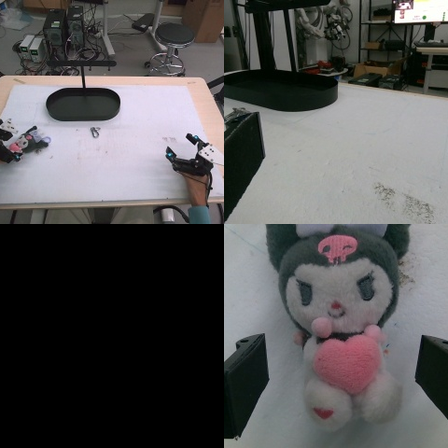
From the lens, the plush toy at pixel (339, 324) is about 79 mm away.
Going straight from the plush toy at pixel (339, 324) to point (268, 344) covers 84 mm.
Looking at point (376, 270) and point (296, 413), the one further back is point (296, 413).
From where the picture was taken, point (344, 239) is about 79 mm away.
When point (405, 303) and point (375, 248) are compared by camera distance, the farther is point (405, 303).
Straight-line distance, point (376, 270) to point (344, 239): 18 mm.
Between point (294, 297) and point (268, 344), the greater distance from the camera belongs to point (268, 344).
